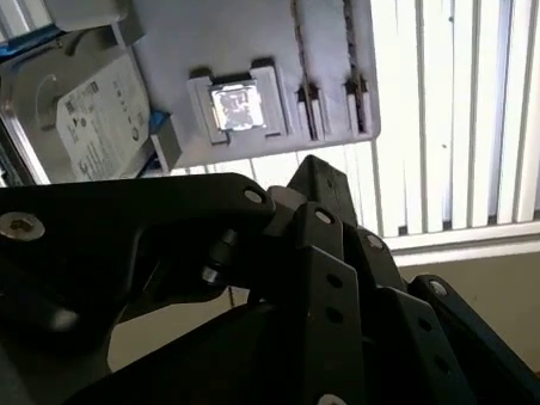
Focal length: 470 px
How broad is the processor chip? (Unit: centimetres)

3.6 cm

Checking: how far is the processor chip from my camera right now? (Unit: centimetres)

34.5 cm

